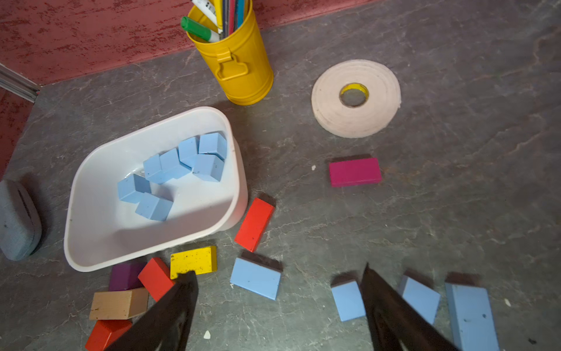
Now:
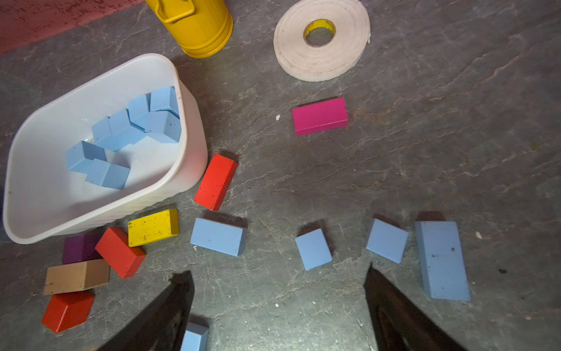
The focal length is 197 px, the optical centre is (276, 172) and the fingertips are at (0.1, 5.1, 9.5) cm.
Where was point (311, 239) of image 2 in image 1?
[346, 291]
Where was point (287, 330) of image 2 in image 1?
out of view
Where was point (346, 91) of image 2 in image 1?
[378, 150]
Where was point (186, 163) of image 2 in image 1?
[236, 208]
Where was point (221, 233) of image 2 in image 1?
[260, 275]
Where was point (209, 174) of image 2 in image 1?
[249, 216]
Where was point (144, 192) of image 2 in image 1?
[202, 233]
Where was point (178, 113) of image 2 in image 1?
[224, 158]
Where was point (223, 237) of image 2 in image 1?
[262, 280]
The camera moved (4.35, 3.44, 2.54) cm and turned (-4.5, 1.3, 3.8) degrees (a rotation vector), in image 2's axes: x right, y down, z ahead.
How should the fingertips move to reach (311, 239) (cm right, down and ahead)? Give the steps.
Match in image 1: (346, 291)
Lens distortion: small
Corrected for the turn = (346, 291) rotated by (4.5, -1.3, -3.8) degrees = (345, 266)
Disparity in x = 345 − 311 = 34 px
Pixels from centre = 345 − 276 = 69 px
Depth = (focal length × move right − pixels from centre × move ahead) ÷ disparity = (197 × 4.35 − 69 × 2.54) ÷ 34 = (856.95 − 175.26) ÷ 34 = 681.69 ÷ 34 = 20.0 cm
Right of the camera ≈ 3.6 cm
Down from the camera ≈ 6.5 cm
From the fingertips = (right, down, depth) − fingertips = (3.6, 6.5, 20.0) − (0.1, 5.1, 9.5) = (3.5, 1.4, 10.5) cm
Would closing now pinch that exact spot? no
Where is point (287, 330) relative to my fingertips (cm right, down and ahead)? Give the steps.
Match in image 1: out of view, so can't triangulate
Depth by eye ≈ 19.8 cm
Right of the camera ≈ 1.1 cm
Down from the camera ≈ 14.9 cm
From the fingertips = (right, down, depth) − fingertips = (1.1, 14.9, 19.8) − (0.1, 5.1, 9.5) = (1.0, 9.8, 10.3) cm
Would closing now pinch that exact spot? no
